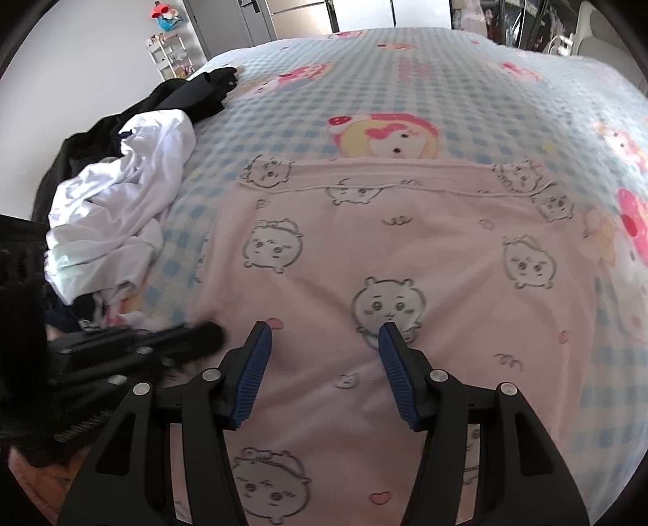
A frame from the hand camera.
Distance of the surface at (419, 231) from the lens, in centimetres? Maybe 14.0 cm.
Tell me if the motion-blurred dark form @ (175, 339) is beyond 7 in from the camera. nope
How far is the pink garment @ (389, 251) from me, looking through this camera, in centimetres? It's roughly 13.7 cm from the lens.
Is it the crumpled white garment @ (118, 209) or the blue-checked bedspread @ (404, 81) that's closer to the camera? the crumpled white garment
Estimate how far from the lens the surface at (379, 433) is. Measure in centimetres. The depth is 8.7 cm.
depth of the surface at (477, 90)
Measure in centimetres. Looks like 26.9 cm.
